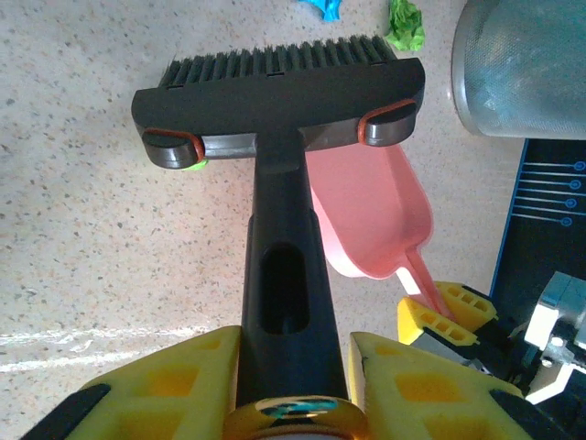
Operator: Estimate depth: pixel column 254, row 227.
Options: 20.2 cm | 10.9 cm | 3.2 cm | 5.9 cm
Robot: 10.9 cm
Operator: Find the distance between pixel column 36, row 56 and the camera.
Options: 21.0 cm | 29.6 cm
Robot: 21.0 cm
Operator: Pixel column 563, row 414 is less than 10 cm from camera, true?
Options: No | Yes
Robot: No
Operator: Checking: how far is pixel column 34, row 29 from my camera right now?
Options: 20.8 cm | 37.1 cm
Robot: 20.8 cm
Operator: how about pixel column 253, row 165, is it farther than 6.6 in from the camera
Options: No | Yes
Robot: Yes
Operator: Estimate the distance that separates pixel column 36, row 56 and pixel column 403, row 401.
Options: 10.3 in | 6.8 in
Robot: 10.3 in
